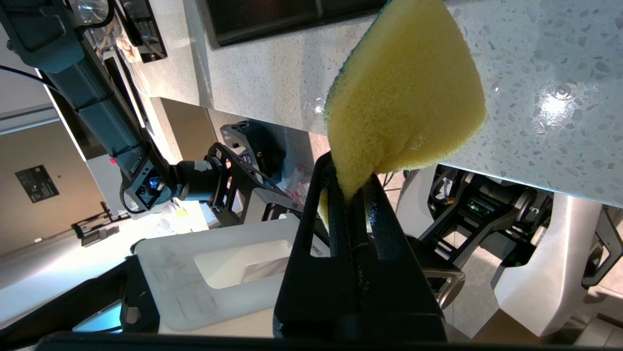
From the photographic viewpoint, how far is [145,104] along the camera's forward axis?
135.0 centimetres

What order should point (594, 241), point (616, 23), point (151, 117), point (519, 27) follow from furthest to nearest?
point (151, 117), point (594, 241), point (519, 27), point (616, 23)

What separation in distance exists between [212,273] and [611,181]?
397mm

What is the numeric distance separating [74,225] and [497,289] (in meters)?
3.921

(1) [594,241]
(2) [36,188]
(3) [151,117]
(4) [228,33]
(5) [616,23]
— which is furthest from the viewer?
(2) [36,188]

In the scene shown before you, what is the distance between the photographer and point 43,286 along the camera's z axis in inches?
113.03

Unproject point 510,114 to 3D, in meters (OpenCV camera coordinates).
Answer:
(0.111, -0.032, 0.170)

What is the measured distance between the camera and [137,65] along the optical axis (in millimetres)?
1140

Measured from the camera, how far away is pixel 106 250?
3296 mm

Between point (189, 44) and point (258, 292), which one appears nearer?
point (258, 292)

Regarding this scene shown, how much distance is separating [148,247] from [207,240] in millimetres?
73

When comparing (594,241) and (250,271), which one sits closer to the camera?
(250,271)

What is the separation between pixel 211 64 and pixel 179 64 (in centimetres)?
20.7

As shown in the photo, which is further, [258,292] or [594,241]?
[594,241]

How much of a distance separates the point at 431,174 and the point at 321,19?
892 millimetres

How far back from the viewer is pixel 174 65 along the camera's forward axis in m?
0.718

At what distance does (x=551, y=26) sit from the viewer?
0.467 feet

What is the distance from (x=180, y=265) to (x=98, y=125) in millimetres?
336

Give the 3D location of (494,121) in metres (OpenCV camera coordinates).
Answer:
(0.106, -0.029, 0.178)

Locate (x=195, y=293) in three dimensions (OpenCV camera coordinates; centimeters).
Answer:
(-11.9, 12.6, 32.4)

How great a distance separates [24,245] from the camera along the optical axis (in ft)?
10.420

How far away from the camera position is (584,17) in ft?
0.435

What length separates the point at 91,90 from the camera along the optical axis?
50.6 centimetres
